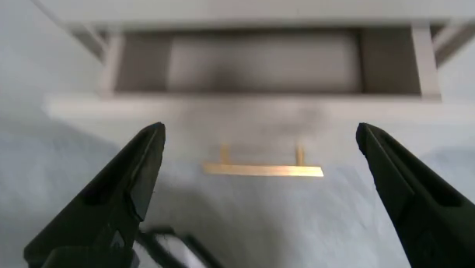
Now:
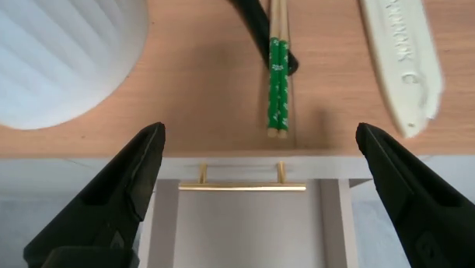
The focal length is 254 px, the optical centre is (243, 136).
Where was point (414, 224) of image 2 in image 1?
on the gripper
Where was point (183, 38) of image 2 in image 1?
out of view
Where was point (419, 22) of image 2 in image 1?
out of view
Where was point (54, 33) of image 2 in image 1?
out of view
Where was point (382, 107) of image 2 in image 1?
out of view
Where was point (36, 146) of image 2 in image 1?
out of view
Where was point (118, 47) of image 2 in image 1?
out of view
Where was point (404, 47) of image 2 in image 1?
out of view
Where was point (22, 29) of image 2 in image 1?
out of view
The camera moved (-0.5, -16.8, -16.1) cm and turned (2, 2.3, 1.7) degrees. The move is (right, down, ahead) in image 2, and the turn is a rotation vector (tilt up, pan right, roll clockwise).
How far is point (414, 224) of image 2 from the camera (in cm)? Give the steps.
In image 1: it moves with the camera, so can't triangulate
Depth by eye ≈ 8.8 cm
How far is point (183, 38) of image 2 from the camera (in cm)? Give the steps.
In image 1: out of view, so can't triangulate
Depth by eye ≈ 23.2 cm
